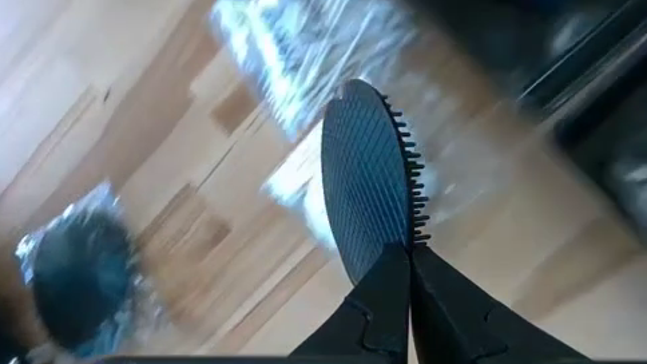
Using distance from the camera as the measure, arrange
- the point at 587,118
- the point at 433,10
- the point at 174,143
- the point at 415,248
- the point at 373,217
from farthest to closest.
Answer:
1. the point at 174,143
2. the point at 433,10
3. the point at 587,118
4. the point at 373,217
5. the point at 415,248

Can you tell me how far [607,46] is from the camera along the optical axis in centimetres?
21.2

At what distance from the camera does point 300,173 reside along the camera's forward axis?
0.803ft

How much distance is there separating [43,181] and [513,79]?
318 millimetres

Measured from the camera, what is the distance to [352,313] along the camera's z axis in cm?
6.7

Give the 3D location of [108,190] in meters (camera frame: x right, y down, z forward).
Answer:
(-0.144, 0.006, 0.305)

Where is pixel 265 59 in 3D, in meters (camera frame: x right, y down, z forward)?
(-0.034, -0.073, 0.263)

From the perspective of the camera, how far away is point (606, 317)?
0.21 meters

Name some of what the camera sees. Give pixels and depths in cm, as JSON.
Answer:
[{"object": "black round puck", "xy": [368, 175], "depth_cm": 12.7}]

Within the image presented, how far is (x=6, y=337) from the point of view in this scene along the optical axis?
30.1cm

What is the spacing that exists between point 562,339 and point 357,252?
0.16 metres

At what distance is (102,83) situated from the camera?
308mm

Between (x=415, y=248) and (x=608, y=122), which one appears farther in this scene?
(x=608, y=122)

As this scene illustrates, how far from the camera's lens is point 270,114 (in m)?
0.27

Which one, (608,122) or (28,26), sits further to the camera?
(28,26)

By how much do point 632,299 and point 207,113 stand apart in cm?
26.9

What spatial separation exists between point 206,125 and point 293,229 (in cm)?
8.8

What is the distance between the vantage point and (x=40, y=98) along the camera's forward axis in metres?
0.32
